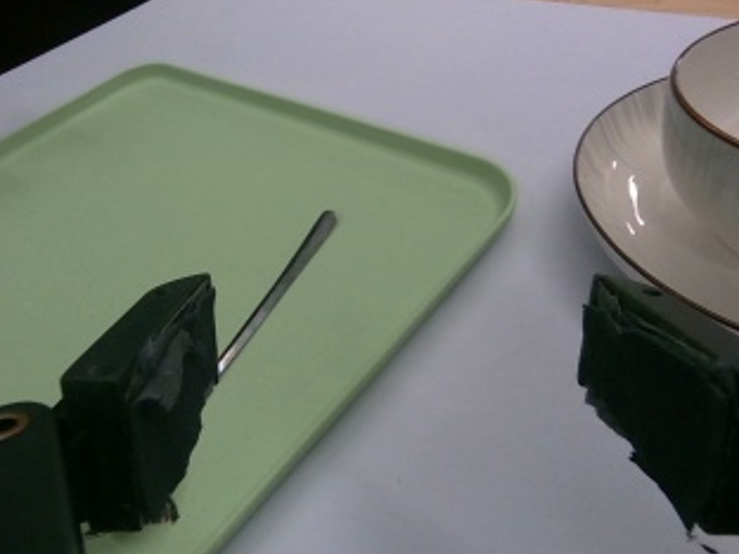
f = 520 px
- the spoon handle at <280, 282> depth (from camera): 26.0 centimeters
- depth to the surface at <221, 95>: 40.3 centimeters
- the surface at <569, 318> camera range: 22.1 centimeters
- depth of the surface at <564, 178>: 28.0 centimeters
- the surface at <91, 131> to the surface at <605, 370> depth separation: 31.5 centimeters
